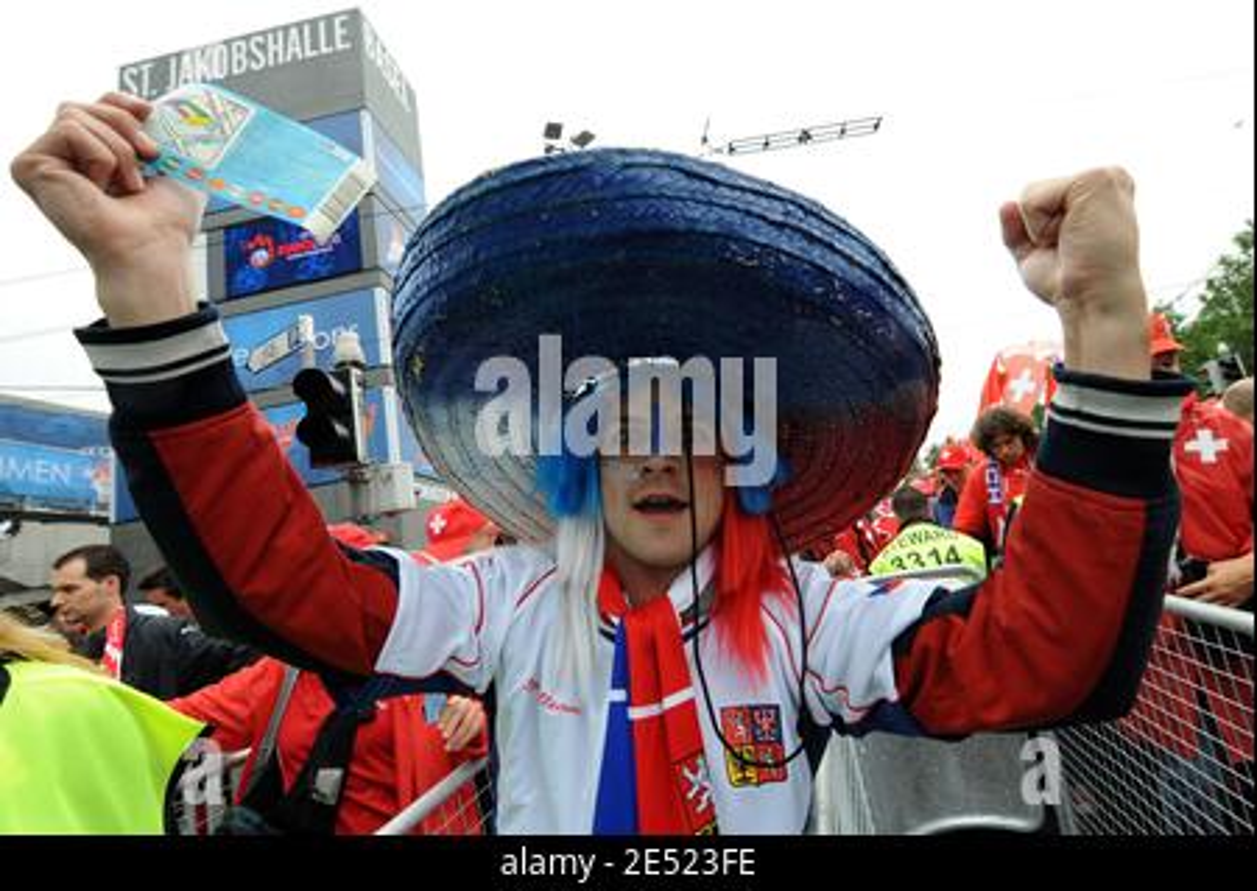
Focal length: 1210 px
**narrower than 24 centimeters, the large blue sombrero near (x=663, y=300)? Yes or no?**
No

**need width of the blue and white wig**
roughly 27 centimeters

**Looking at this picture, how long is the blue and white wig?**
My estimate is 39 centimeters.

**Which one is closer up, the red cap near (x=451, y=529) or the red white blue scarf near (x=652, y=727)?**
The closer one is the red white blue scarf.

